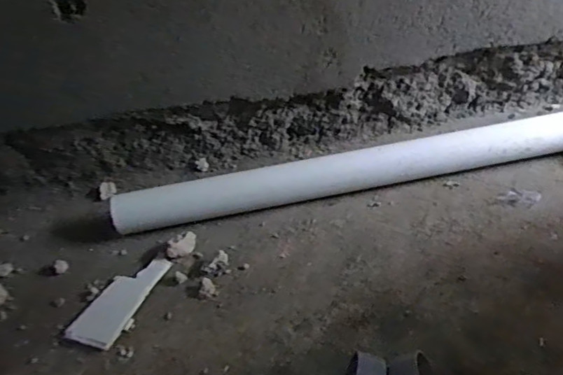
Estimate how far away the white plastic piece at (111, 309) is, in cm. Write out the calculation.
Endpoints: (163, 258), (83, 344)
True span ~ 22.6 cm
Span in the image = sqrt((163 - 83)**2 + (344 - 258)**2) = 117 px
Focal length ~ 550 px
Distance = focal length * true span / span in the image = 550 * 22.6 / 117 = 106.2 cm
